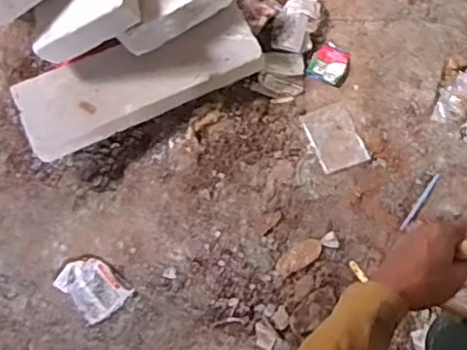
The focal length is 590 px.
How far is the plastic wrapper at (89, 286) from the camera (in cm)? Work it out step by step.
Edges: (67, 262), (116, 311)
True size: about 16.3 cm
Size in the image = sqrt((116 - 67)^2 + (311 - 262)^2) = 69 px
Depth = focal length * true size / size in the image = 590 * 16.3 / 69 = 139.4 cm
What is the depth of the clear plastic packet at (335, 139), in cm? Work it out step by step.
Edges: (320, 108), (349, 168)
True size: about 16.6 cm
Size in the image = sqrt((349 - 320)^2 + (168 - 108)^2) = 67 px
Depth = focal length * true size / size in the image = 590 * 16.6 / 67 = 146.2 cm
